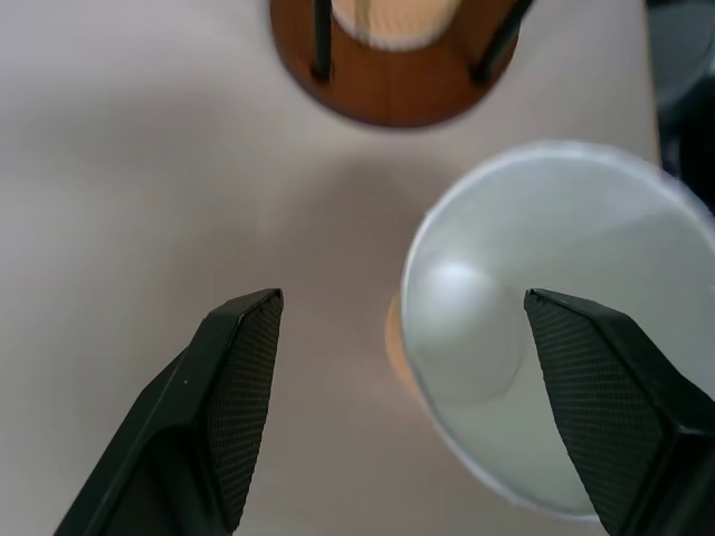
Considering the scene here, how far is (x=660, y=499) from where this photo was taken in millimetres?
62

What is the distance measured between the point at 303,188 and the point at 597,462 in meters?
0.139

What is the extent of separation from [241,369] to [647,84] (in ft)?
0.728

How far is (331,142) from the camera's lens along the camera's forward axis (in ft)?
0.602

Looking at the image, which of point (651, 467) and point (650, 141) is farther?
point (650, 141)

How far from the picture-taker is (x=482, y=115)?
7.55 inches

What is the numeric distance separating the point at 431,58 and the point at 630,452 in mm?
169

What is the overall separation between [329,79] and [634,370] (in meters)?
0.158

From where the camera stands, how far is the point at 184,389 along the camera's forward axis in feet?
0.207

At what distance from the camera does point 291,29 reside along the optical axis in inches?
7.21

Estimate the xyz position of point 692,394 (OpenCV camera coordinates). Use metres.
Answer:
(0.048, 0.018, 0.062)

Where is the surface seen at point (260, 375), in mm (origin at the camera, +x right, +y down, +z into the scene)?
(-19, 21, 86)

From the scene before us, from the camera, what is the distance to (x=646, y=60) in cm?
20.1

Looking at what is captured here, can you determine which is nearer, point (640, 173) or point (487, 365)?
point (640, 173)

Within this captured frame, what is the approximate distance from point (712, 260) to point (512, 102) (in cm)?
12.4

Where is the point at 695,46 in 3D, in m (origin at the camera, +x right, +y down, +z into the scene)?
(0.264, -0.175, 0.339)

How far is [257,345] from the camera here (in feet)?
0.274

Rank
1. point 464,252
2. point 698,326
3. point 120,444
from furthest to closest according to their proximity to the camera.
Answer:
1. point 464,252
2. point 698,326
3. point 120,444

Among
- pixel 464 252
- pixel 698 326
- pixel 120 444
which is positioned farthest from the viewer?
pixel 464 252

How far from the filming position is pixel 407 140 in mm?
187

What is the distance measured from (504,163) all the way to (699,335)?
5.8 centimetres

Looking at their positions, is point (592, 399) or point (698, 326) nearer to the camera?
point (592, 399)

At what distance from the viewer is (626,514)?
0.066m
